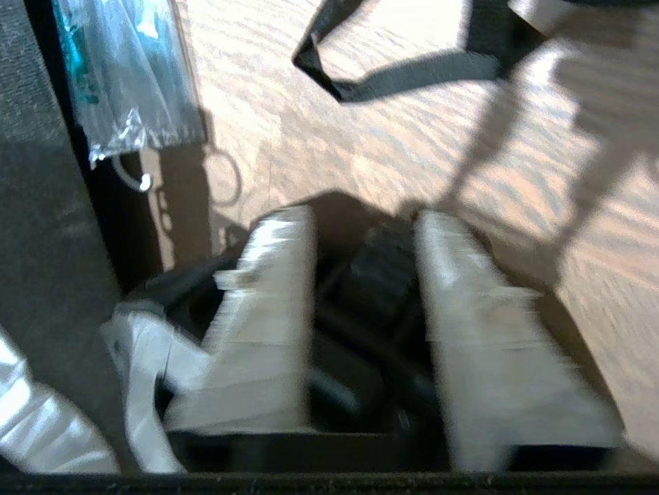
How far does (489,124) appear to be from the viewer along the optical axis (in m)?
0.362

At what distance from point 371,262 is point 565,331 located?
211 mm

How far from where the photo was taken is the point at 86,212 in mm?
654

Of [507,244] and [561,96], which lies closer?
[561,96]

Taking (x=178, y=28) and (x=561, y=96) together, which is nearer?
(x=561, y=96)

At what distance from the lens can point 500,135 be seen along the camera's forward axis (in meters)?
0.362

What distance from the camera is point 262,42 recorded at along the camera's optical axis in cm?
44.8

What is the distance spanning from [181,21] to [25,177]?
278mm

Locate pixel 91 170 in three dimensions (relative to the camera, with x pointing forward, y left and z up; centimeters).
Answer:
(69.4, 37.8, 12.2)

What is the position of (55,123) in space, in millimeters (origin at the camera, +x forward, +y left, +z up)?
(554, 348, 157)

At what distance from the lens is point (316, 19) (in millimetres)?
392

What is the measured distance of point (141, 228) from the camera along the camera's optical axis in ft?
2.779

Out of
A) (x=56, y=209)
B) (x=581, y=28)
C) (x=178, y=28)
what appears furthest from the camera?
(x=56, y=209)

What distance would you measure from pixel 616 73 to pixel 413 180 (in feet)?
0.613

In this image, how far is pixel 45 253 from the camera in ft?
2.014

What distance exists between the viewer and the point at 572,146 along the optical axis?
335 millimetres

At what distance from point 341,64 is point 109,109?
290mm

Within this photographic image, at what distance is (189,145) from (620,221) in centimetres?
52.6

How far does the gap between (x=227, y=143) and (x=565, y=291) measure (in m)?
0.425

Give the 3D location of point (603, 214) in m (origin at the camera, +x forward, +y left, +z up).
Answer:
(0.350, -0.217, 0.026)

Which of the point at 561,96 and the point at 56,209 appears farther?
the point at 56,209

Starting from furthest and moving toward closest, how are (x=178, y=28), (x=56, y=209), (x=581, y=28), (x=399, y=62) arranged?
1. (x=56, y=209)
2. (x=178, y=28)
3. (x=399, y=62)
4. (x=581, y=28)

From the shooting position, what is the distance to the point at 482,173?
0.390m
